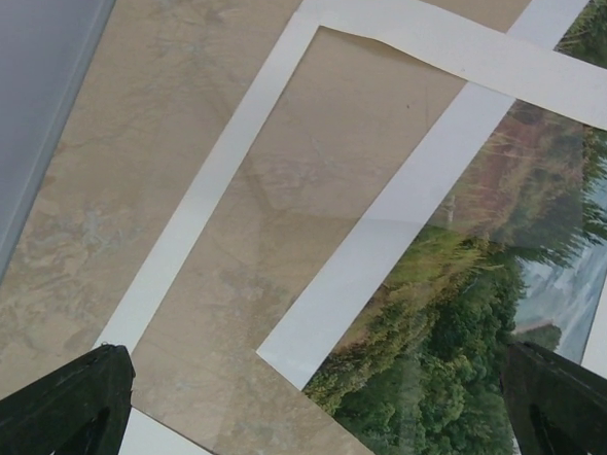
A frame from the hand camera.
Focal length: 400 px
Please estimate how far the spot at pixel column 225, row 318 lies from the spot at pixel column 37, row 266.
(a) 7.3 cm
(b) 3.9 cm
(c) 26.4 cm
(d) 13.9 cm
(d)
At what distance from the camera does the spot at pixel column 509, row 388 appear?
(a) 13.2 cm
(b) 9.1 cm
(b)
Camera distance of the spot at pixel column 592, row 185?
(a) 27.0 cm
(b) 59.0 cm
(a)
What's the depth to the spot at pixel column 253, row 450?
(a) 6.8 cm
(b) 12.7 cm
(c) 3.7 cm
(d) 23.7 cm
(d)
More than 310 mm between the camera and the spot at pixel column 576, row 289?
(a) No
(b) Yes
(a)
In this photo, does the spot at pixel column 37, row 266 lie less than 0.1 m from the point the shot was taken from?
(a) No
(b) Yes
(a)
